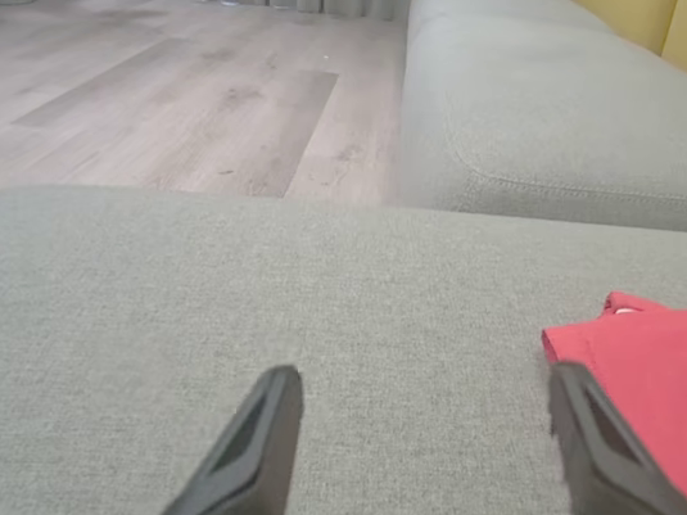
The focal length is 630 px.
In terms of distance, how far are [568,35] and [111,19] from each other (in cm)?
231.2

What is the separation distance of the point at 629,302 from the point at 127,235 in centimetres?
29.5

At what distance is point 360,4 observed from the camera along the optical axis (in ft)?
12.07

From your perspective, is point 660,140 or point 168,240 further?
point 660,140

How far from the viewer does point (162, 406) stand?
10.32 inches

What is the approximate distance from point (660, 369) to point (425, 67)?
1.02 m

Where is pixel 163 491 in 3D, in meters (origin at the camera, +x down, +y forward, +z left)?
(0.084, 0.225, 0.064)

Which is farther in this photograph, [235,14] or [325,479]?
[235,14]

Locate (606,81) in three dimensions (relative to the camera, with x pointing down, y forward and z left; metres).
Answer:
(-0.266, 0.932, -0.395)

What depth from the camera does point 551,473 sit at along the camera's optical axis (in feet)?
0.76

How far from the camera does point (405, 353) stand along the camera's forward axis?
0.967 ft

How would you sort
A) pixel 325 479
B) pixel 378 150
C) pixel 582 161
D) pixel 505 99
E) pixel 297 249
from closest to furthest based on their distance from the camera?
1. pixel 325 479
2. pixel 297 249
3. pixel 582 161
4. pixel 505 99
5. pixel 378 150

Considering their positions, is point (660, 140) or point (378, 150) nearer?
point (660, 140)

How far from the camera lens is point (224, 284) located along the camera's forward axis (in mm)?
348

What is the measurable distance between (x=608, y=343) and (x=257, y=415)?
0.22 meters

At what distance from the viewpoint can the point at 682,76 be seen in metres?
1.12

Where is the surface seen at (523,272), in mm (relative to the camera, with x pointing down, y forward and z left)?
(9, 372, -109)

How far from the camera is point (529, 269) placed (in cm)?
37.6

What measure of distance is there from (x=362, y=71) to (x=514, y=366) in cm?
236.9

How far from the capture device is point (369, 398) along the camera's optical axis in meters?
0.27

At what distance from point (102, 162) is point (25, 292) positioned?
124.1 centimetres

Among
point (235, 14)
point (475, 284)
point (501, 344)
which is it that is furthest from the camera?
point (235, 14)

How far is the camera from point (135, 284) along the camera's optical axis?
13.70 inches
